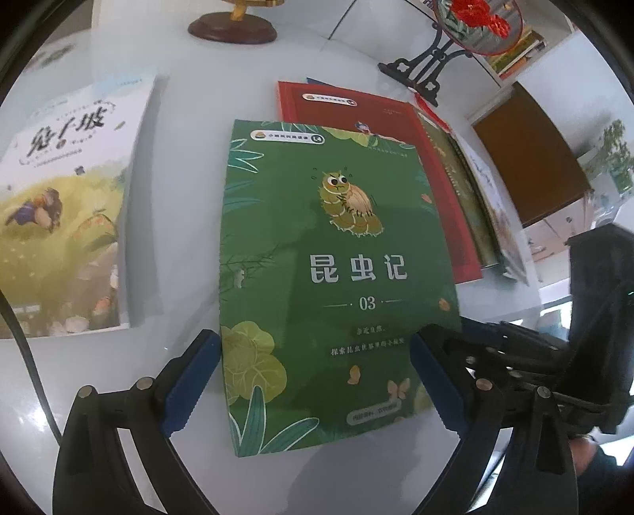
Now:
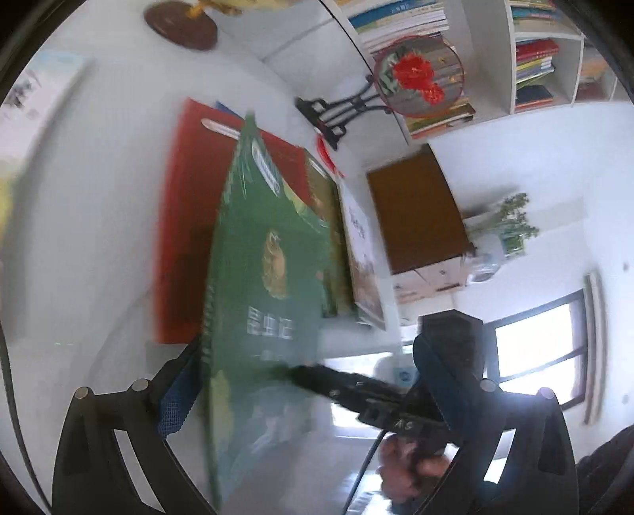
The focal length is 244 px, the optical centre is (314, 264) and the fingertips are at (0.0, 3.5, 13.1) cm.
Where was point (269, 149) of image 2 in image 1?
[373, 106]
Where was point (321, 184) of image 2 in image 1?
[438, 136]
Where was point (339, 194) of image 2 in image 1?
[457, 144]
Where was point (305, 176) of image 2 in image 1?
[423, 129]
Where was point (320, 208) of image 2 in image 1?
[445, 156]
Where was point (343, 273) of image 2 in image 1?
[483, 222]
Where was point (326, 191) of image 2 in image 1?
[444, 142]
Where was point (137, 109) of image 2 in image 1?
[229, 101]
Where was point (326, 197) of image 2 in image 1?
[447, 147]
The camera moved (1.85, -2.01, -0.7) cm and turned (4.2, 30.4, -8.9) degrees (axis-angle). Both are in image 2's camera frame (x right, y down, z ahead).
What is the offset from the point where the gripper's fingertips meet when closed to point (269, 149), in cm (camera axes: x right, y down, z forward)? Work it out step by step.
Match in image 1: (373, 106)
Lens distortion: too large to triangulate
Estimated depth ~ 24.2 cm
Right of the camera ~ -4.9 cm
Down from the camera ~ -12.5 cm
Offset = (right, down, depth) - fingertips = (-4.9, -12.5, 24.2) - (0.0, 3.5, 13.1) = (-4.9, -16.0, 11.1) cm
Is that point where the fingertips would close? no
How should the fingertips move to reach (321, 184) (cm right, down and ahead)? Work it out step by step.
Match in image 1: (438, 136)
Lens distortion: too large to triangulate
Estimated depth ~ 32.9 cm
Right of the camera ~ 1.0 cm
Down from the camera ~ -11.1 cm
Offset = (right, down, depth) - fingertips = (1.0, -11.1, 32.9) - (0.0, 3.5, 13.1) = (1.0, -14.6, 19.8) cm
Is that point where the fingertips would close? no
